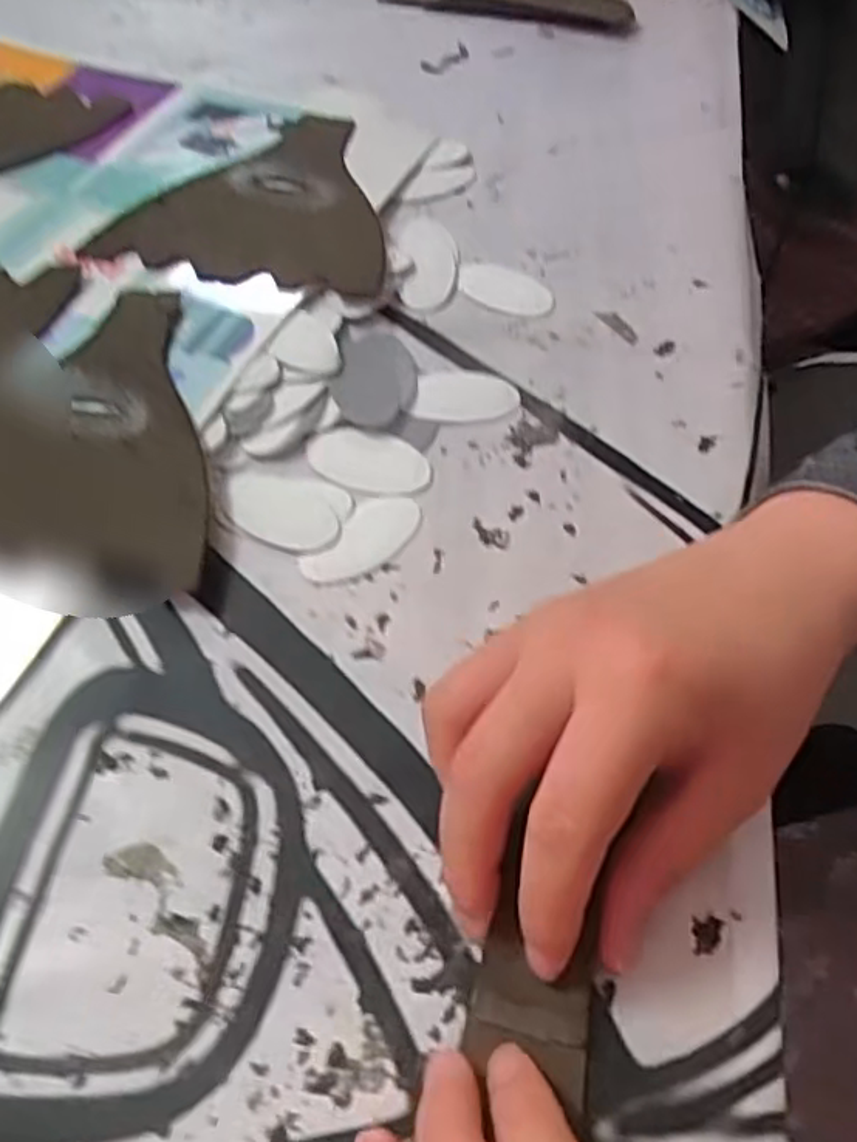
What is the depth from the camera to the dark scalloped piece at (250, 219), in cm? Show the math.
Opposite edges: (80, 247), (384, 284)
True size across the view ~ 15.0 cm
Size in pixels = sqrt((384 - 80)**2 + (284 - 247)**2) = 306 px
Focal length ~ 870 px
Depth = focal length * true size / size in pixels = 870 * 15.0 / 306 = 42.6 cm
